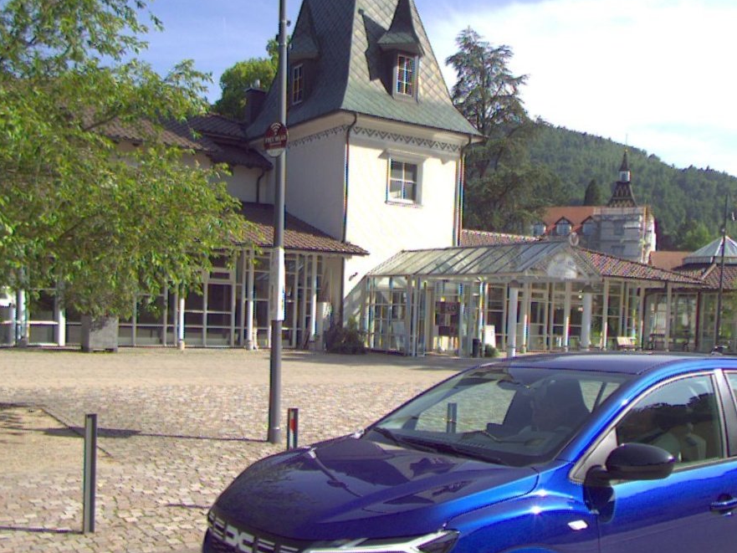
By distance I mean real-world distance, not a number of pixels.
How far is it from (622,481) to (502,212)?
176ft

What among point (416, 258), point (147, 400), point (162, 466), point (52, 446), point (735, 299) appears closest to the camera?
point (162, 466)

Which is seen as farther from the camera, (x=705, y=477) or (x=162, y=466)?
(x=162, y=466)

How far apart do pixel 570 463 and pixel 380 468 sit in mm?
866

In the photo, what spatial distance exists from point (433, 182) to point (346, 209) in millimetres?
4093

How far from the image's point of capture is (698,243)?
4812cm

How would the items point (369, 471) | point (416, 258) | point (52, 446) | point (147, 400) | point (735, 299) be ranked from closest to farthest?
point (369, 471), point (52, 446), point (147, 400), point (416, 258), point (735, 299)

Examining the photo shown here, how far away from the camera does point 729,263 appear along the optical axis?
4611cm

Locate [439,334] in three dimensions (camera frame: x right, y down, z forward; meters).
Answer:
(2.71, 2.15, 31.82)

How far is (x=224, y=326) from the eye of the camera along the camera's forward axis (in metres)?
32.5

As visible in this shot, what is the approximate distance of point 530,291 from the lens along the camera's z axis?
35.9 metres

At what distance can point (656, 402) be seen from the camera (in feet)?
13.1

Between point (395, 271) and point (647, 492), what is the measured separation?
26.9 m

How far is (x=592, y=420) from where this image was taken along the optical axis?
5057mm

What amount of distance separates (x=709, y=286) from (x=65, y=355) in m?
36.2

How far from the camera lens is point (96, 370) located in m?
16.0

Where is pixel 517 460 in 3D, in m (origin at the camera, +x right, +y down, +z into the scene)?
(0.65, 0.78, 3.62)

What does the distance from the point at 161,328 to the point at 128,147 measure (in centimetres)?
1824

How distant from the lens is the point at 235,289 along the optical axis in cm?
2771

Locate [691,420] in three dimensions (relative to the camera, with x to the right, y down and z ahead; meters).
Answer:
(1.78, 0.77, 4.60)

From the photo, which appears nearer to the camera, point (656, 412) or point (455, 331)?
point (656, 412)

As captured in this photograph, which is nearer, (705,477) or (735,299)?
(705,477)

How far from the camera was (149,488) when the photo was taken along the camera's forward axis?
729 centimetres
